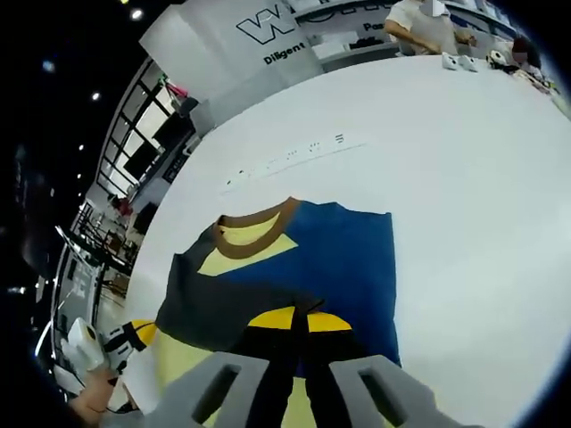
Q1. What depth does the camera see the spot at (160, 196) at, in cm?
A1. Relative to the camera, the spot at (160, 196) sits at a depth of 182.3cm.

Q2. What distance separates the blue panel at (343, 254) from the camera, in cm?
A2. From the viewpoint of this photo, the blue panel at (343, 254) is 16.4cm away.

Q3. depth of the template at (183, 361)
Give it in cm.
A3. Measured from the camera, the template at (183, 361) is 17.6cm away.

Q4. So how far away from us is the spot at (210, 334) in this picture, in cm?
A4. Relative to the camera, the spot at (210, 334) sits at a depth of 17.7cm.

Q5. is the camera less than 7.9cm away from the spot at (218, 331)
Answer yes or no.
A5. No.

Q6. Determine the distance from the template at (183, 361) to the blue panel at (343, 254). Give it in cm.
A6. A straight line from the template at (183, 361) to the blue panel at (343, 254) would be 26.5cm long.

